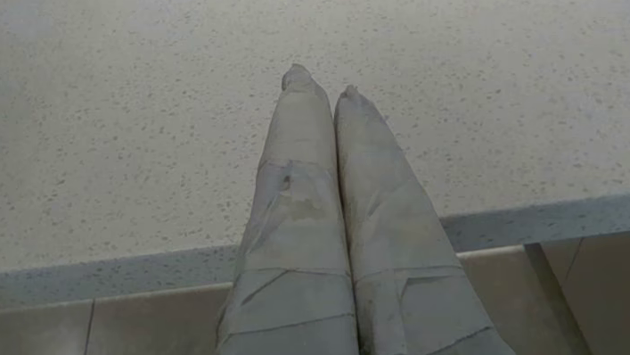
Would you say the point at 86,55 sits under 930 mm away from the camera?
yes
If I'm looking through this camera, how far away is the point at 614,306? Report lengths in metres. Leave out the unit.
1.057
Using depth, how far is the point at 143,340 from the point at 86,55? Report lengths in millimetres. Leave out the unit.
932
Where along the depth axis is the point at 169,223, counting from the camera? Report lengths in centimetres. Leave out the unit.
33.3
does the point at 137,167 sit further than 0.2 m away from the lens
yes
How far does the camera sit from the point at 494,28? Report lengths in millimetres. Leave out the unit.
440
